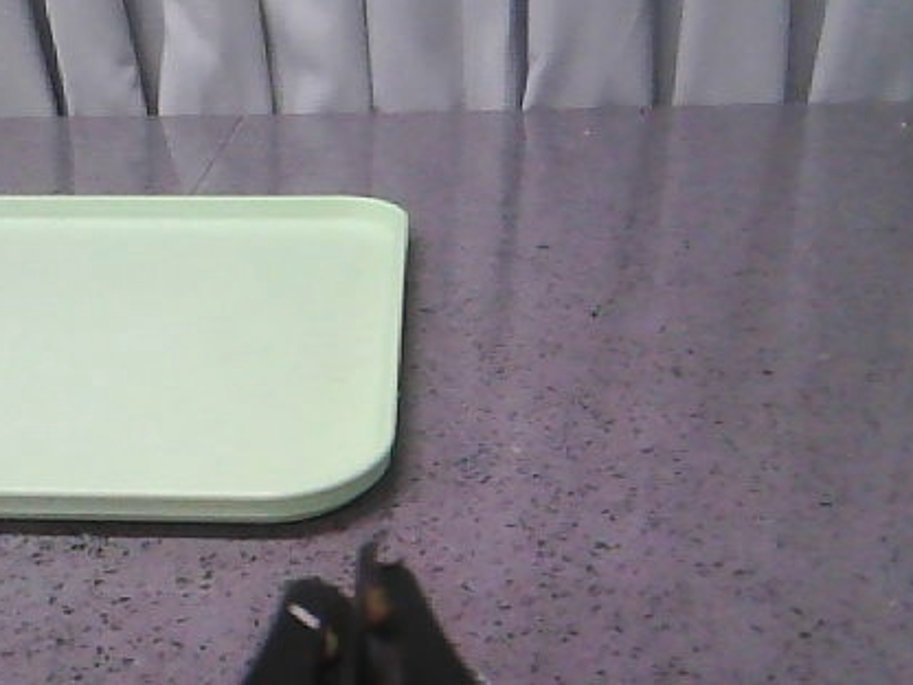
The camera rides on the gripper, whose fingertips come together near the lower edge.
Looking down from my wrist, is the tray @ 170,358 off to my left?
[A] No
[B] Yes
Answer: B
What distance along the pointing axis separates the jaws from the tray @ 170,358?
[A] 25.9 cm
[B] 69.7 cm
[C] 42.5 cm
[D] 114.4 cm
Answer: A
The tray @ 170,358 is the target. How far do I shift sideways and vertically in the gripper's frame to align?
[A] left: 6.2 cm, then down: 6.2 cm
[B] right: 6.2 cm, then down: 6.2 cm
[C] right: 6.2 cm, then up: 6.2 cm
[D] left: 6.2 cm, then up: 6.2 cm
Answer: A
